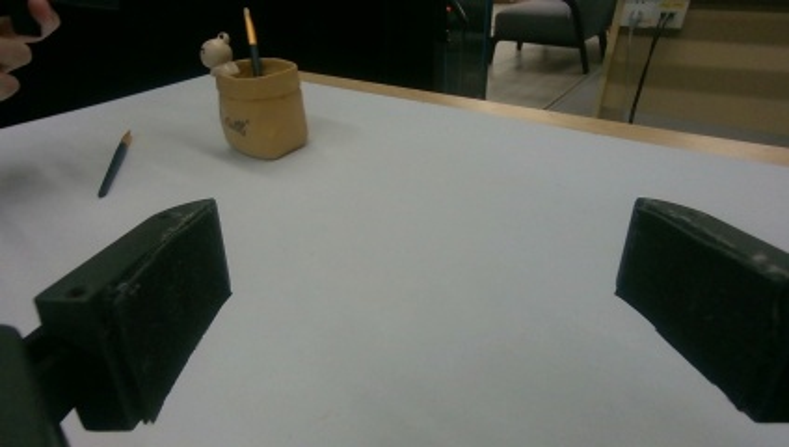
Prompt: Give me the depth of the pencil at (120, 155).
(A) 628mm
(B) 255mm
(C) 400mm
Response: C

Prompt: How much is the width of the cup at (261, 101)?
(A) 244mm
(B) 78mm
(C) 138mm
Response: B

Prompt: distance camera the cup at (261, 101)
(A) 352mm
(B) 672mm
Response: A

